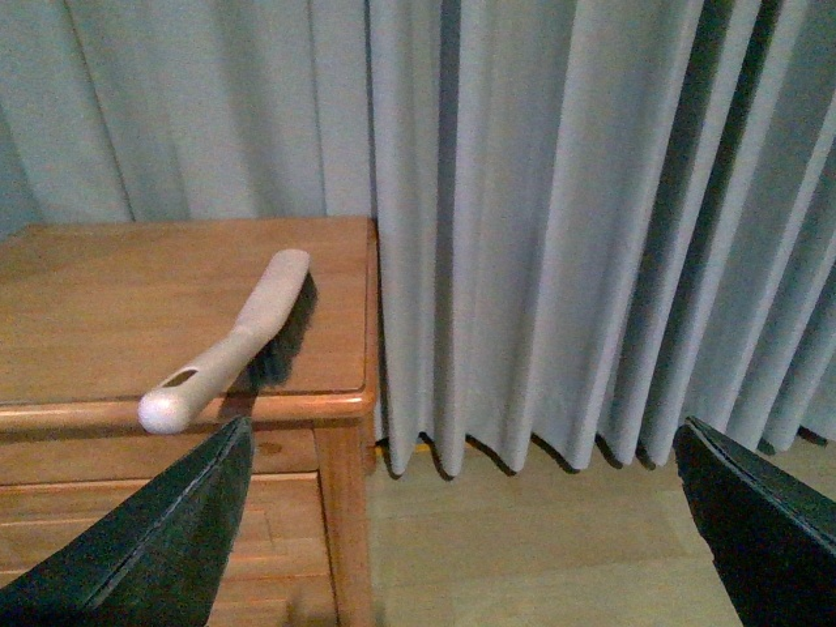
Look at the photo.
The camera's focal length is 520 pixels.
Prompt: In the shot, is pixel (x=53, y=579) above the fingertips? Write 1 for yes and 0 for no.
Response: 0

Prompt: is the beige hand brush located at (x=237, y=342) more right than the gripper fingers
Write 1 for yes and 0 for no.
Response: 0

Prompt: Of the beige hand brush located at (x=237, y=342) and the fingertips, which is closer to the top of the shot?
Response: the beige hand brush located at (x=237, y=342)

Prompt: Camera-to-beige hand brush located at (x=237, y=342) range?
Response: 0.352 m

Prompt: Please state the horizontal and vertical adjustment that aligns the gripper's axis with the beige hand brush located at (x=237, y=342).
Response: left: 0.131 m and down: 0.120 m

